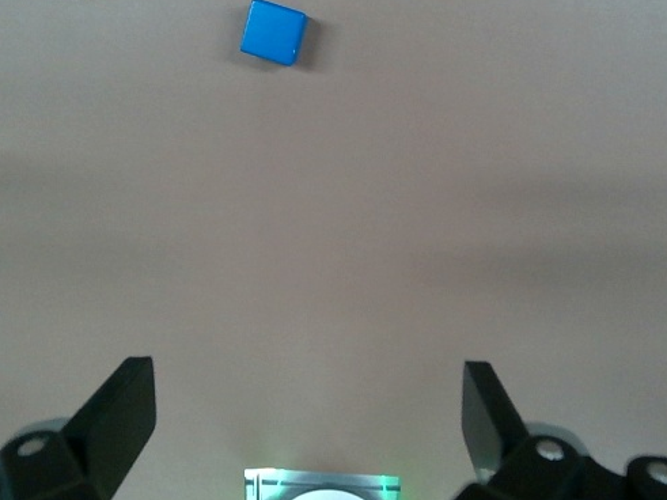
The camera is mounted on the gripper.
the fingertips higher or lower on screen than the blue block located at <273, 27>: lower
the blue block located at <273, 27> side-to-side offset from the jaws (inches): 2 left
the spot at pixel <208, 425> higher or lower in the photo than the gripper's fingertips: lower
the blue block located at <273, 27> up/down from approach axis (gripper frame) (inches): 6 up
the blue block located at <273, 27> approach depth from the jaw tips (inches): 13
